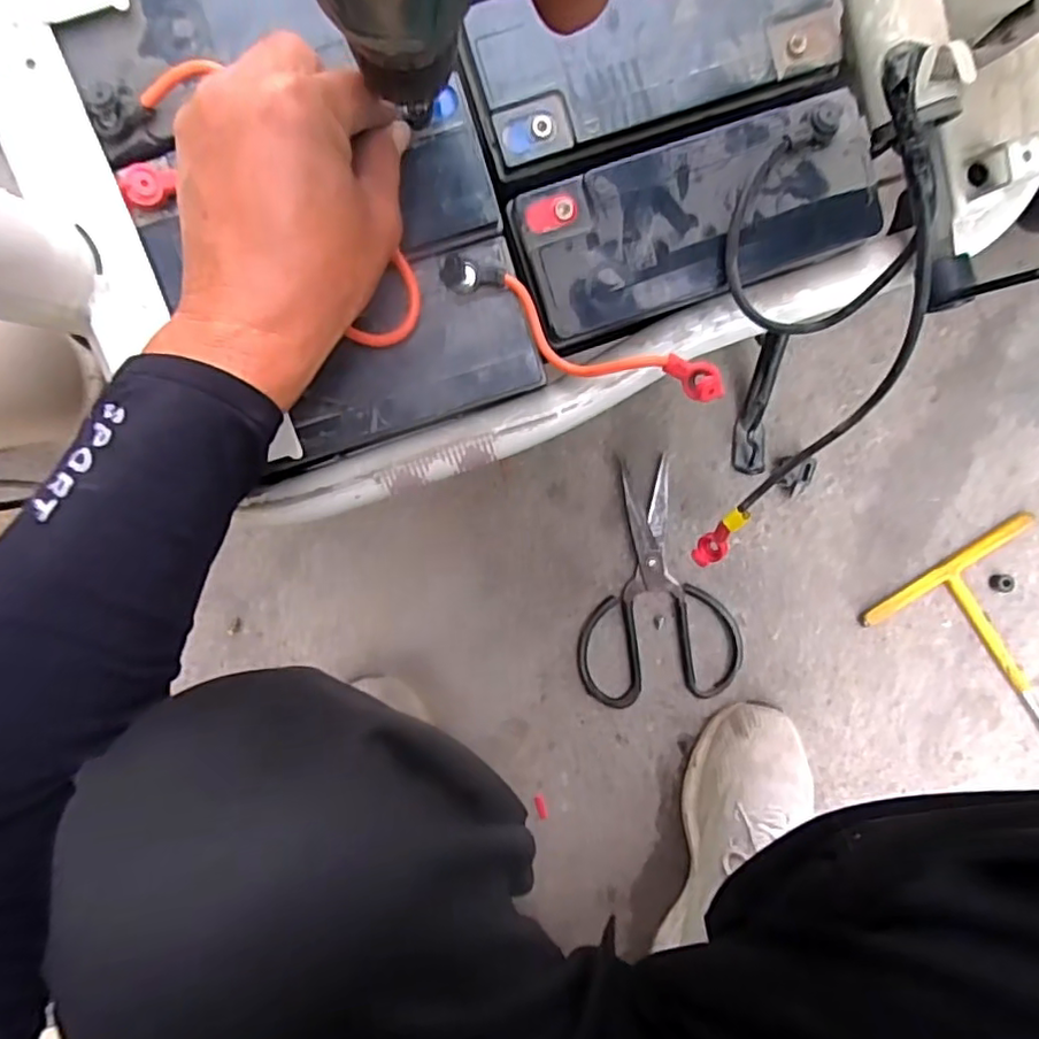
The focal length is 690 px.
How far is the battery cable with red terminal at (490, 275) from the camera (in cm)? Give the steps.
Opposite edges: (439, 272), (719, 399)
Real span across the view ≈ 14.6 cm
Span in pixels = √((719 − 439)² + (399 − 272)²) = 307 px
Depth = focal length × real span / span in pixels = 690 × 14.6 / 307 = 32.8 cm
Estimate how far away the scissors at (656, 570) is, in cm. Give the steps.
Opposite edges: (623, 463), (623, 708)
Real span across the view ≈ 21.7 cm
Span in pixels = 708 − 463 = 245 px
Depth = focal length × real span / span in pixels = 690 × 21.7 / 245 = 61.1 cm
